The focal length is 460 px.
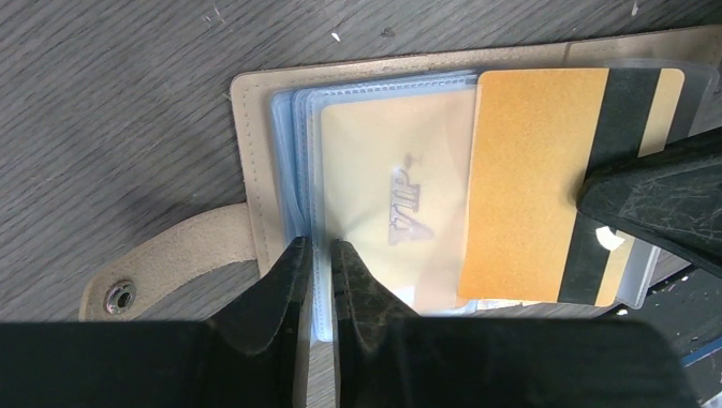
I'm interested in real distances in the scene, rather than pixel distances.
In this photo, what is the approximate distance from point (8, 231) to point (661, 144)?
199 millimetres

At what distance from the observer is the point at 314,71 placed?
0.430ft

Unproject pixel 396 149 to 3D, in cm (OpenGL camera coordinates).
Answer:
(1.0, 1.7, -14.2)

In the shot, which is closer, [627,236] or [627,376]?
[627,376]

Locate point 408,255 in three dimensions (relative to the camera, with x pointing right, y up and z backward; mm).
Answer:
(16, -17, -160)

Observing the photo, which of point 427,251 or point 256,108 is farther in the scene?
point 427,251

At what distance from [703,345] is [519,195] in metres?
0.174

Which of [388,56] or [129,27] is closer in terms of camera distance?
[129,27]

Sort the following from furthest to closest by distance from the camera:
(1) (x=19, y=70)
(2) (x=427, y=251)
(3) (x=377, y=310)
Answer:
(2) (x=427, y=251), (1) (x=19, y=70), (3) (x=377, y=310)

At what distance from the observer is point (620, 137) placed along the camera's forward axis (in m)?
0.144

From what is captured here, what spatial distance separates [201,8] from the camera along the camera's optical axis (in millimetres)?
116

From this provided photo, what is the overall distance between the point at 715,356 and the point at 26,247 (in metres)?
0.317

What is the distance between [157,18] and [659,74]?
139 millimetres

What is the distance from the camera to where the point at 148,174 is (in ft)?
0.439

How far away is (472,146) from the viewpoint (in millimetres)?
146

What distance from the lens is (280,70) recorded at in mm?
128

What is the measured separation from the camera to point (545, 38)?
145 mm

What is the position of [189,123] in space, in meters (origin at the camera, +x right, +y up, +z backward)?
(-0.050, 0.023, -0.130)

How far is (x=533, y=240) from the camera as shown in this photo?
0.530 feet

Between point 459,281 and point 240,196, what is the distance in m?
0.083

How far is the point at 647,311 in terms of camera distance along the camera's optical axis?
0.227 metres

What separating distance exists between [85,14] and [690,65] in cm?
18.5

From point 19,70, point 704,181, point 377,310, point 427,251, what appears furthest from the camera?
point 427,251
